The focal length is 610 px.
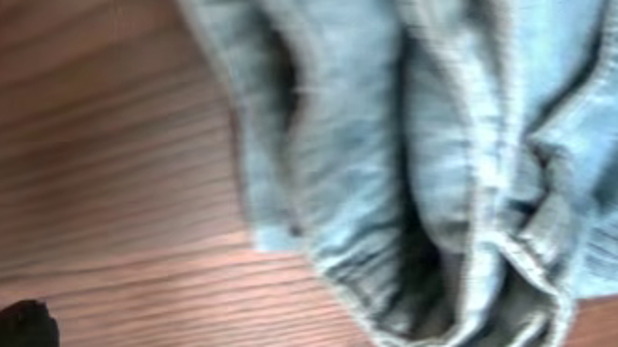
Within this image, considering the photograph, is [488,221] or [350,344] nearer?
[488,221]

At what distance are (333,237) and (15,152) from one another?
11.0 cm

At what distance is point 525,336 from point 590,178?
2.55 inches

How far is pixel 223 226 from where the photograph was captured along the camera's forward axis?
0.239 meters

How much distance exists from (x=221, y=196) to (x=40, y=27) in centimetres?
8.5

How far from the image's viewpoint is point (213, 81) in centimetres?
20.9

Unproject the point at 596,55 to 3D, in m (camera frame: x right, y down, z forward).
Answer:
(0.093, -0.038, 0.188)

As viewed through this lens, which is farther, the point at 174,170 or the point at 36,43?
the point at 174,170

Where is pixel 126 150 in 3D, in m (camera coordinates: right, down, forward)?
(-0.063, -0.009, 0.215)

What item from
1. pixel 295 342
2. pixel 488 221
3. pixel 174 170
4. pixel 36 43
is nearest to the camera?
pixel 488 221

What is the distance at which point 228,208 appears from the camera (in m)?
0.235

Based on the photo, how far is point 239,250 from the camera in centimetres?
24.6

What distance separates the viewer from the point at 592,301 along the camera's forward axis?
308mm

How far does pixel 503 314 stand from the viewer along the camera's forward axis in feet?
0.609

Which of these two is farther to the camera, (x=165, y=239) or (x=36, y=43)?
(x=165, y=239)

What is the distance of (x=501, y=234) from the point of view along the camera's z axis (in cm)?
16.6

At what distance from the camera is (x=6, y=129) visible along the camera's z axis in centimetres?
20.3

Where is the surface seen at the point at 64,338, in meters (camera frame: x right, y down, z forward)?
(-0.095, 0.064, 0.249)

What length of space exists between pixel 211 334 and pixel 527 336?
0.438 ft

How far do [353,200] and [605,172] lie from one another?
10.0 centimetres

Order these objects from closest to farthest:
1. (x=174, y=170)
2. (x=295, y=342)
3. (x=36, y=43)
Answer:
(x=36, y=43), (x=174, y=170), (x=295, y=342)

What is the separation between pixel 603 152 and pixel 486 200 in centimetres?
7.8

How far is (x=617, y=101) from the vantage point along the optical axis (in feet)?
0.653
